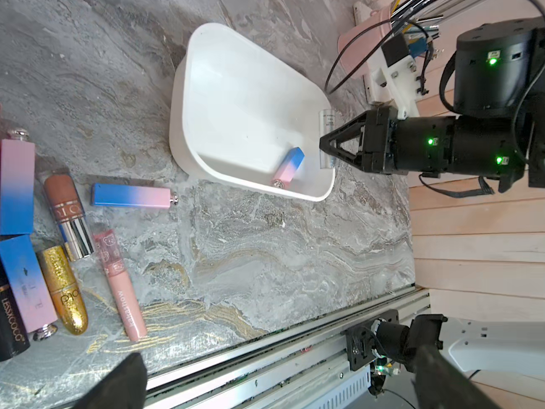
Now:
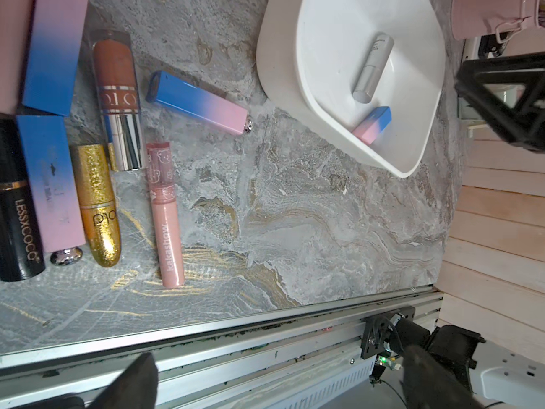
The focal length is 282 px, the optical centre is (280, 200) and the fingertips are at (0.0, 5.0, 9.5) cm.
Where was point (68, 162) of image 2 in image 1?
[36, 264]
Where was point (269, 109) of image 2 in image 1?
[193, 182]
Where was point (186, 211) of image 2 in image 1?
[139, 277]
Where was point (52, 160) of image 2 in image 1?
[24, 265]
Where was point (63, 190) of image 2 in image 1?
[35, 284]
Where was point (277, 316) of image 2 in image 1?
[251, 349]
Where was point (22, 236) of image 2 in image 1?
[9, 324]
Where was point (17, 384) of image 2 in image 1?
out of view
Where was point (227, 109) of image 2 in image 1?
[153, 193]
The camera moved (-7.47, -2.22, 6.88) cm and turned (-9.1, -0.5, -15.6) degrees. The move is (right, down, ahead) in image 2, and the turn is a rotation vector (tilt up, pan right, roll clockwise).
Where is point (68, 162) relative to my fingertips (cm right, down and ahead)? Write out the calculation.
Same point in image 1: (36, 264)
Lens distortion: small
Corrected for the turn = (36, 264) rotated by (9.1, 0.5, 15.6) degrees = (39, 152)
Shift in x = 39 - 68 = -29 px
Pixels from centre = 39 - 280 = -241 px
Depth = (focal length * move right - pixels from centre * move ahead) / shift = (282 * (-7.47) - (-241) * 6.88) / (-29) = (-2106.54 - (-1658.08)) / (-29) = -448.46 / (-29) = 15.5 cm
Right of the camera = (x - centre x) * depth / focal length = (68 - 280) * 15.5 / 282 = -11.7 cm
Down from the camera = (y - centre y) * depth / focal length = (162 - 200) * 15.5 / 282 = -2.1 cm
Offset = (right, down, depth) - fingertips = (-11.7, -2.1, 15.5) - (0.0, 5.0, 9.5) = (-11.7, -7.1, 6.0) cm
Is that point where the fingertips would close? no
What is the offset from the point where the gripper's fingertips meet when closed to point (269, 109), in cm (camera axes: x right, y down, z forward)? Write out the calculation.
Same point in image 1: (193, 182)
Lens distortion: small
Corrected for the turn = (193, 182) rotated by (9.1, 0.5, 15.6) degrees = (208, 114)
Shift in x = 208 - 269 = -61 px
Pixels from centre = 208 - 280 = -72 px
Depth = (focal length * move right - pixels from centre * move ahead) / shift = (282 * (-7.47) - (-72) * 6.88) / (-61) = (-2106.54 - (-495.36)) / (-61) = -1611.18 / (-61) = 26.4 cm
Right of the camera: about -1.1 cm
Down from the camera: about -7.9 cm
Offset = (right, down, depth) - fingertips = (-1.1, -7.9, 26.4) - (0.0, 5.0, 9.5) = (-1.1, -12.9, 16.9) cm
Is that point where the fingertips would close? no
